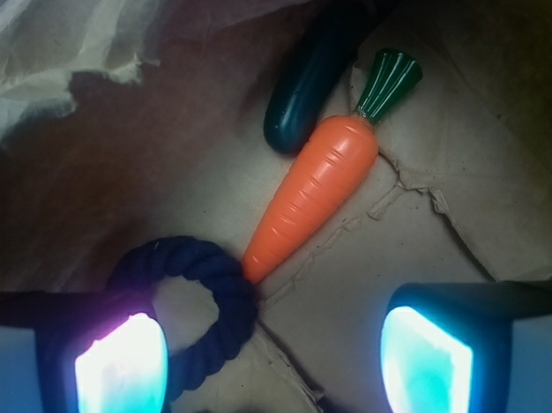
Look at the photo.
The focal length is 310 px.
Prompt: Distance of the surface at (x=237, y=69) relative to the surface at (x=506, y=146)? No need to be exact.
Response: roughly 13cm

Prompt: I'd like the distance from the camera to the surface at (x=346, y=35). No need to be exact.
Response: The camera is 13cm from the surface at (x=346, y=35).

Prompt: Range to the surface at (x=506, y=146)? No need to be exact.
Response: That's 14cm.

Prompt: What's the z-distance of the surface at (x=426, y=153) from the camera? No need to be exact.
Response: Around 14cm.

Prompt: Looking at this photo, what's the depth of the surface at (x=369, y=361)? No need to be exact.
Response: I'd estimate 14cm.

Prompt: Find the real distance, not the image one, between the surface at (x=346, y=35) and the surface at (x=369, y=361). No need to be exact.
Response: About 15cm.

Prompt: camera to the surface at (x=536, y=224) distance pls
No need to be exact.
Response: The depth is 14cm.

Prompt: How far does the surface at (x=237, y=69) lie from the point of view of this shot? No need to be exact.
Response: 13cm or so.

